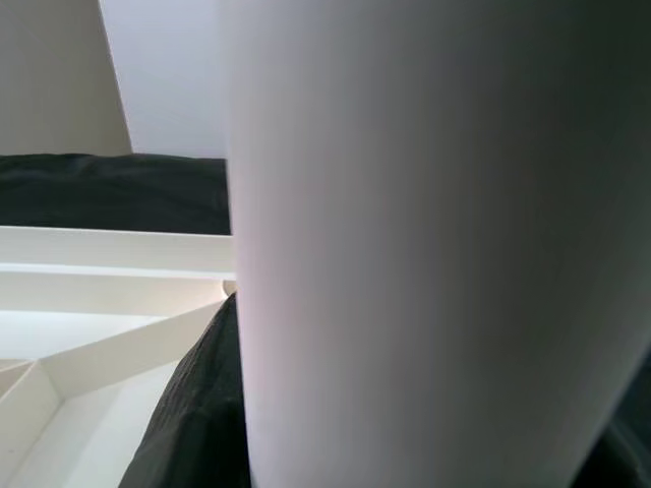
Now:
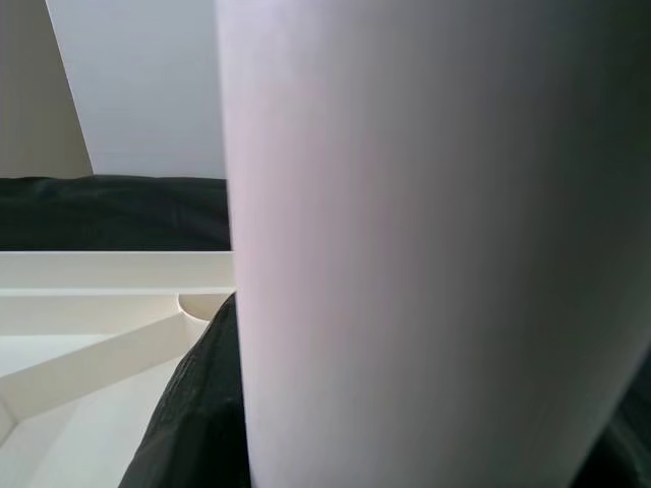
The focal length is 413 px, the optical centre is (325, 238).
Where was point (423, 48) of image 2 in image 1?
out of view
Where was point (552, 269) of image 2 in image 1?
out of view
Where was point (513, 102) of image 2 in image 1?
out of view
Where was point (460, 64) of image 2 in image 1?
out of view
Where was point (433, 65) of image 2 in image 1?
out of view
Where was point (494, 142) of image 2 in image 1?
out of view
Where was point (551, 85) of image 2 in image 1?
out of view
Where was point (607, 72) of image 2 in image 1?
out of view
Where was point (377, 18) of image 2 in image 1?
out of view
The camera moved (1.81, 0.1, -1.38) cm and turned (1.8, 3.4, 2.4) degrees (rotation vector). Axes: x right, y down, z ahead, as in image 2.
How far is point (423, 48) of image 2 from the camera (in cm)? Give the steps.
In image 1: out of view, so can't triangulate
Estimated depth ≈ 4.1 cm
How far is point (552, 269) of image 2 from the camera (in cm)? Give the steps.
In image 1: out of view, so can't triangulate
Estimated depth ≈ 4.9 cm
